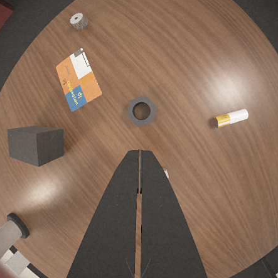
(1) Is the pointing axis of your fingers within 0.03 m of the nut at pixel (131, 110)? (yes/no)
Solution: Yes.
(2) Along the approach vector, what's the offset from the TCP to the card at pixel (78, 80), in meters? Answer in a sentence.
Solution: Only counting the approach direction, the card at pixel (78, 80) is forward of the fingertip plane by 0.126 m.
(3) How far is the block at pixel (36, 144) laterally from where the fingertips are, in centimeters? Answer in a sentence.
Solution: Measured sideways from the fingers, the position of the block at pixel (36, 144) is 12.5 cm to the left.
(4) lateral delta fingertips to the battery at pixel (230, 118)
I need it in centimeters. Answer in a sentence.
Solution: The left-right offset of the battery at pixel (230, 118) with respect to the end effector is 11.3 cm to the right.
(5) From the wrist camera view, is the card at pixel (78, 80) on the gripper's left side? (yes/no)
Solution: Yes.
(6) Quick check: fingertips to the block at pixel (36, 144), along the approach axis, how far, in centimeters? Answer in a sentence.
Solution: The along-axis distance from the fingertips to the block at pixel (36, 144) works out to 3.7 cm.
